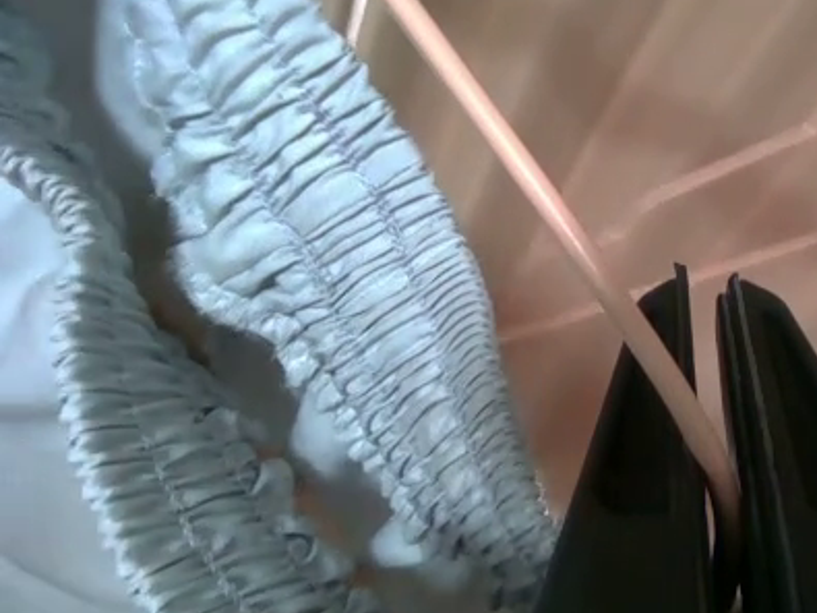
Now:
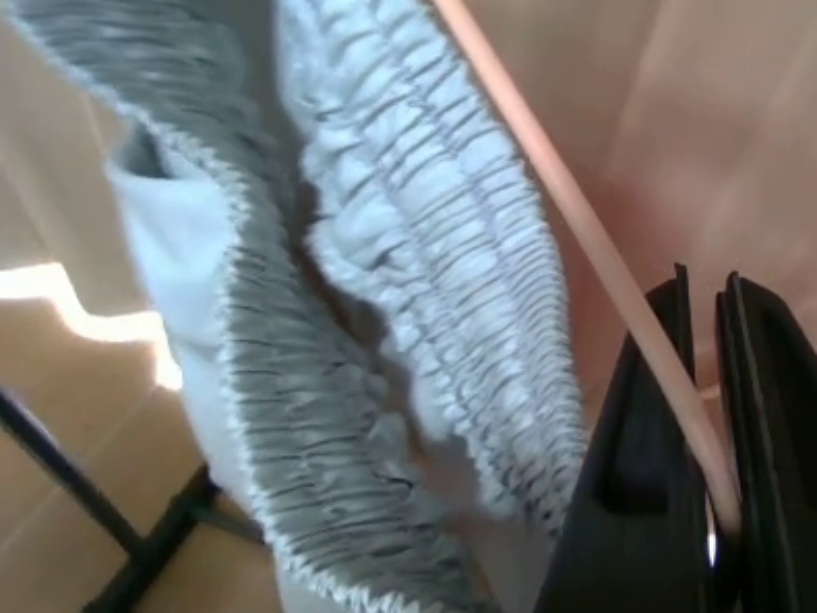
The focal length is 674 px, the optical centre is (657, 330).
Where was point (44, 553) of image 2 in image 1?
out of view
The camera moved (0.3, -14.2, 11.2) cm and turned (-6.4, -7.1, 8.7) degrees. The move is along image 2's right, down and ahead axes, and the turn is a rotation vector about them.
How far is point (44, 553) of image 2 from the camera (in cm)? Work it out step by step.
Match in image 1: out of view, so can't triangulate
Depth ≈ 82.1 cm
